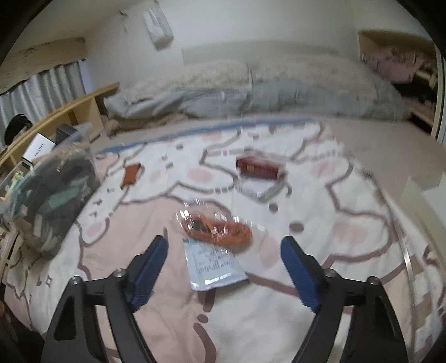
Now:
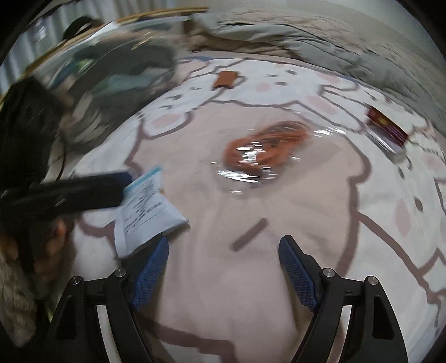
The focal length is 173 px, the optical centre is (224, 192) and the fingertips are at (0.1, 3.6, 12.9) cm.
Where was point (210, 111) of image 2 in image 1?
[118, 216]
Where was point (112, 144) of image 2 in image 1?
[66, 252]
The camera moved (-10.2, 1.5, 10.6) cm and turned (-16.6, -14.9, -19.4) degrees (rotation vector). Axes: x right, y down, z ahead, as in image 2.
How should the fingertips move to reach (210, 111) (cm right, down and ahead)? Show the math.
Match in image 1: (118, 216)
Lens distortion: too large to triangulate
Estimated depth ≈ 24.9 cm
Right of the camera ≈ -2.2 cm
Down from the camera ≈ -12.6 cm
From the fingertips = (right, down, depth) − fingertips = (-2.2, -12.6, 24.9) − (0.1, 3.6, 12.9) = (-2.3, -16.2, 12.0) cm
Would the fingertips close on that exact spot? no
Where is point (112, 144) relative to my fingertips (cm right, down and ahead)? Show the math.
Match in image 1: (66, 252)
Lens distortion: too large to triangulate
Estimated depth ≈ 23.2 cm
Right of the camera ≈ -18.4 cm
Down from the camera ≈ -7.8 cm
From the fingertips = (right, down, depth) − fingertips = (-18.4, -7.8, 23.2) − (0.1, 3.6, 12.9) = (-18.5, -11.4, 10.3) cm
Would the fingertips close on that exact spot? no
